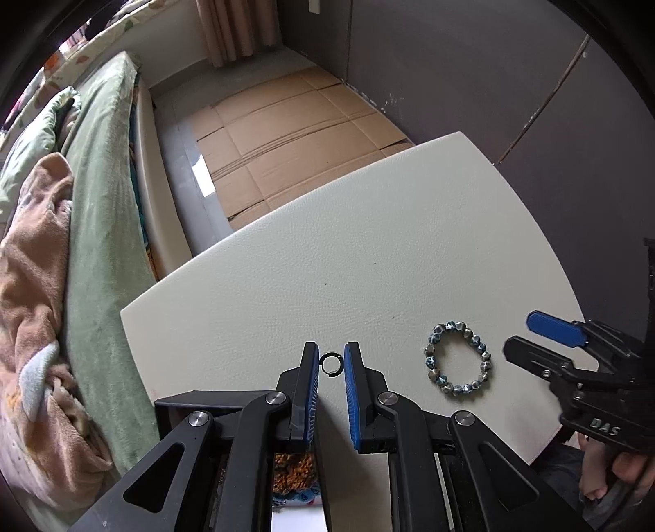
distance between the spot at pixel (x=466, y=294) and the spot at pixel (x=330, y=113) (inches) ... 35
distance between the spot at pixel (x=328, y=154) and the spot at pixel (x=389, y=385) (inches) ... 30
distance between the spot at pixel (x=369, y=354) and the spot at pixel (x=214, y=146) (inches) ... 37
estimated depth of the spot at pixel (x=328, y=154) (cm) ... 74
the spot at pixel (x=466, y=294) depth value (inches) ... 8
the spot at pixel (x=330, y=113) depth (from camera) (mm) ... 797
